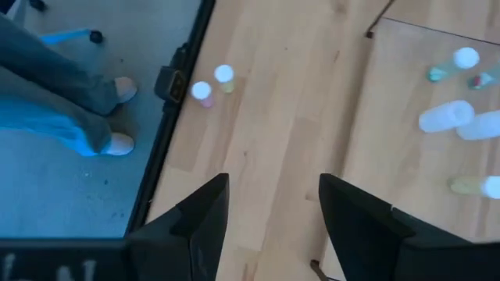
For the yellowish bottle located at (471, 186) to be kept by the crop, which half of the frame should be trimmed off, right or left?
left
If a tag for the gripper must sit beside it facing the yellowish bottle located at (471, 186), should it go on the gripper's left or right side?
right
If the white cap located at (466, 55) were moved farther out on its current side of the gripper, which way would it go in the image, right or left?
right
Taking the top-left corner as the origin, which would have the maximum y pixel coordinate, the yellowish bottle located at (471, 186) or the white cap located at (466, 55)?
the yellowish bottle
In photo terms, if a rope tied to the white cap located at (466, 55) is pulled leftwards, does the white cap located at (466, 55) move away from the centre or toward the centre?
toward the centre
